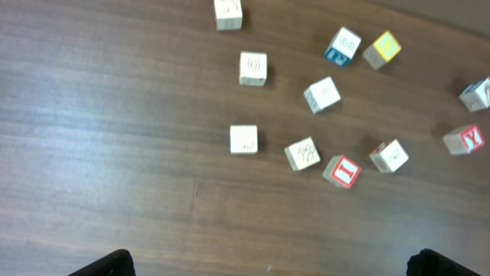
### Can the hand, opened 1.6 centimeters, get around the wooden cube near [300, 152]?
No

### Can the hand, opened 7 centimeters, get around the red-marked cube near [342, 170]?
Yes

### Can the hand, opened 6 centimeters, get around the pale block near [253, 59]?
Yes

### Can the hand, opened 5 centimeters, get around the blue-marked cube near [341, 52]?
Yes

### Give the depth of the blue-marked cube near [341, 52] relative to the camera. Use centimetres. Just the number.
36.2

